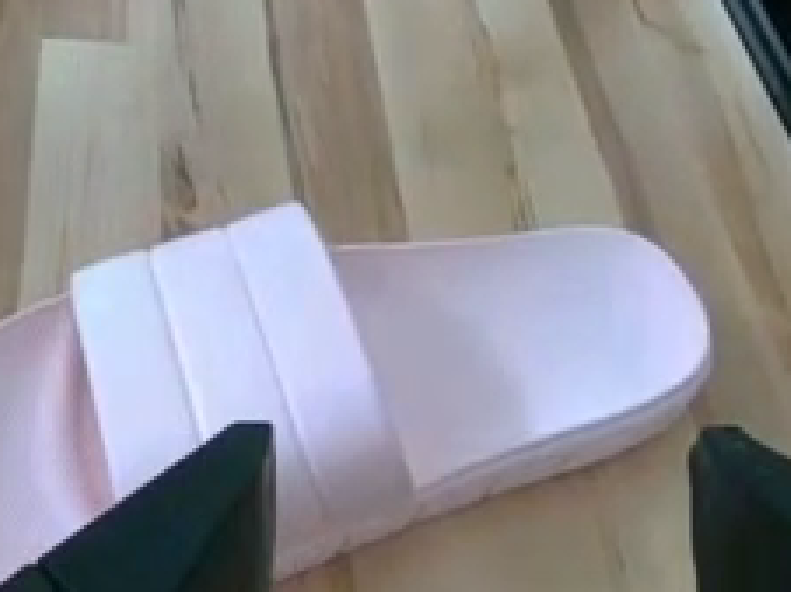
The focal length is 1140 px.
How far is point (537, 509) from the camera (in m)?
0.352
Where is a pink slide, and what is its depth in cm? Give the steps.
Position in the image: (453, 366)
Endpoints: (235, 224), (337, 552)
Span in pixels = √((337 − 235)² + (552 − 224)²) = 343 px
True span ≈ 9.6 cm
Depth = focal length × true span / span in pixels = 1140 × 9.6 / 343 = 31.9 cm
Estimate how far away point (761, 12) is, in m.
0.556
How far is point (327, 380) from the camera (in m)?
0.290
